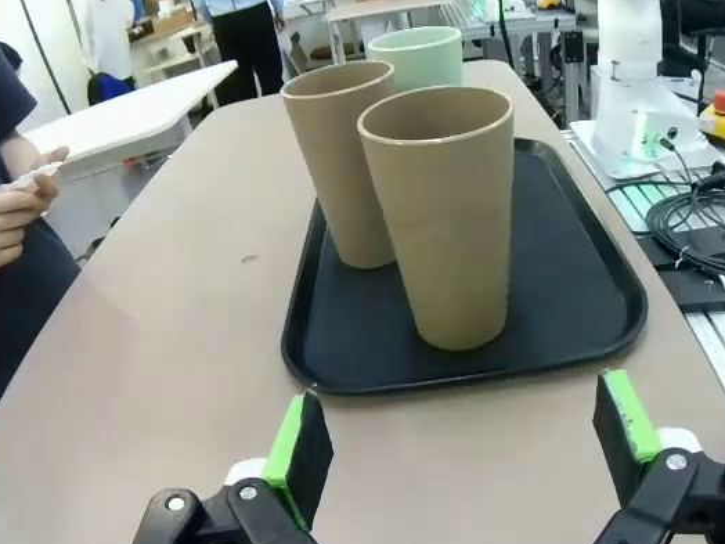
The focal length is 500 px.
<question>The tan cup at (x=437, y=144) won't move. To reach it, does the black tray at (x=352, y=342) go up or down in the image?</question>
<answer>Up.</answer>
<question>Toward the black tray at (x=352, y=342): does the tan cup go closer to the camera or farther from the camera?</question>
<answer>Farther.</answer>
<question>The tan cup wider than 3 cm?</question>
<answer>Yes.</answer>
